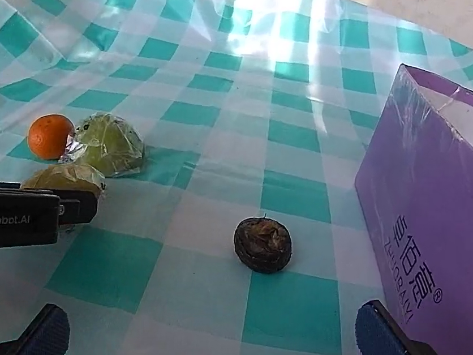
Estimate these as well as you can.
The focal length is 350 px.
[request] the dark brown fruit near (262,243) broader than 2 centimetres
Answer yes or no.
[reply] Yes
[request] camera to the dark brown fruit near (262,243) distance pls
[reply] 20.3 centimetres
